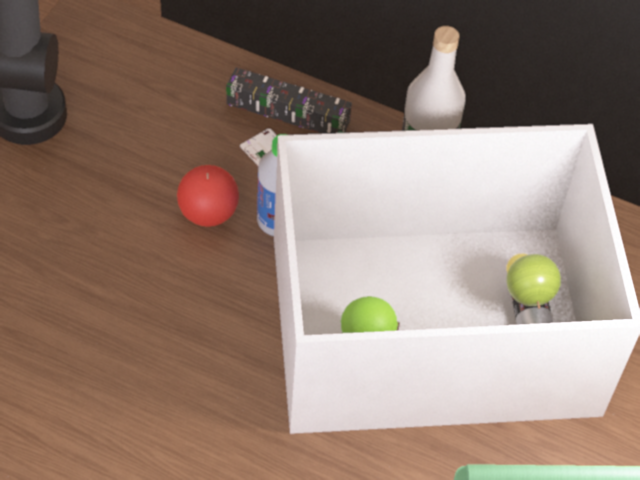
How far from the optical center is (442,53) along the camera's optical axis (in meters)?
1.819

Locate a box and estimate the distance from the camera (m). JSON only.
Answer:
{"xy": [287, 102], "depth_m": 2.073}

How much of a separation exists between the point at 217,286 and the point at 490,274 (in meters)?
0.369

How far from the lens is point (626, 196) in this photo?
8.070 feet

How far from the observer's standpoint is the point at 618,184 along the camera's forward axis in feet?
8.025

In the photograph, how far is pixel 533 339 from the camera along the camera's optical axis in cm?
167.9

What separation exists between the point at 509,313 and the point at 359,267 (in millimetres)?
210

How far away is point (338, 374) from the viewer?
67.20 inches

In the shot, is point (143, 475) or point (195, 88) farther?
point (195, 88)

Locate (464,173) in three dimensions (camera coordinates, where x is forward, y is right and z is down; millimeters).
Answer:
(1893, 188, -87)

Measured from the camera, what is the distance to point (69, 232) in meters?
1.978

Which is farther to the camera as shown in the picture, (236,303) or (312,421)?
(236,303)

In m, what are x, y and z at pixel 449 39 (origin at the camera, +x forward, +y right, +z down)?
(1.808, 0.161, -0.249)

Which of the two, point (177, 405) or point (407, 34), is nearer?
point (177, 405)

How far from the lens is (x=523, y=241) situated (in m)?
2.003

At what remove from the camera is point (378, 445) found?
1.815 metres

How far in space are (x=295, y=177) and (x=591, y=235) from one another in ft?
1.258

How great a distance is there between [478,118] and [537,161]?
60.4 centimetres
